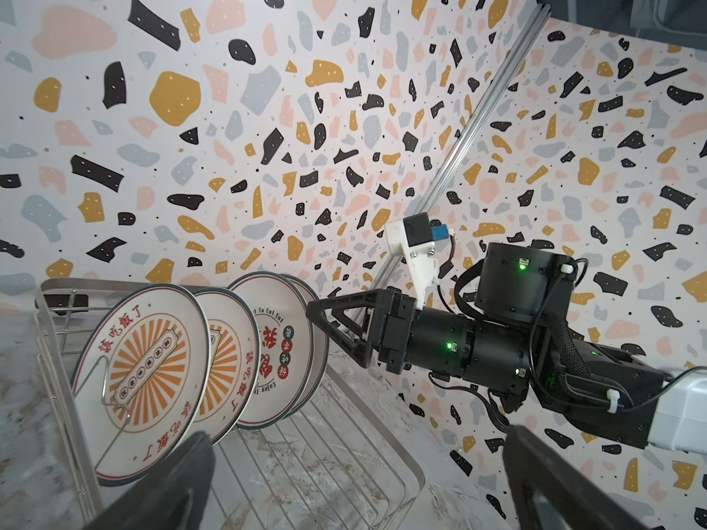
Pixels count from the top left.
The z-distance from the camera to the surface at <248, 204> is 551 mm.
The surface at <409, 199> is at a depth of 839 mm.
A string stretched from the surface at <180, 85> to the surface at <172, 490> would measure 475 mm.
